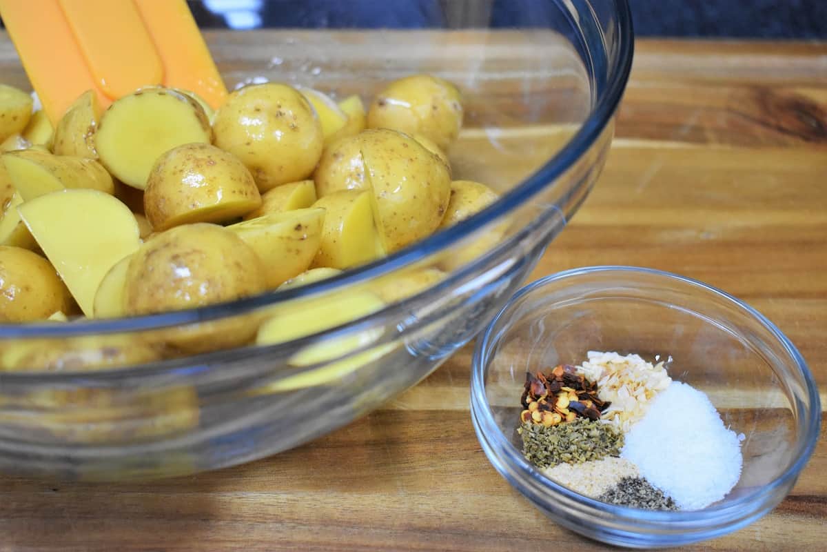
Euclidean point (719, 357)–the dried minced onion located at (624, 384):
3.9 cm
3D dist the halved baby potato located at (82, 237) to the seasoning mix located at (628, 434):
17.2 cm
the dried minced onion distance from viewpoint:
37.3 cm
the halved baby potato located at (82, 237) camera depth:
34.8 cm
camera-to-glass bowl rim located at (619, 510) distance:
32.4 cm
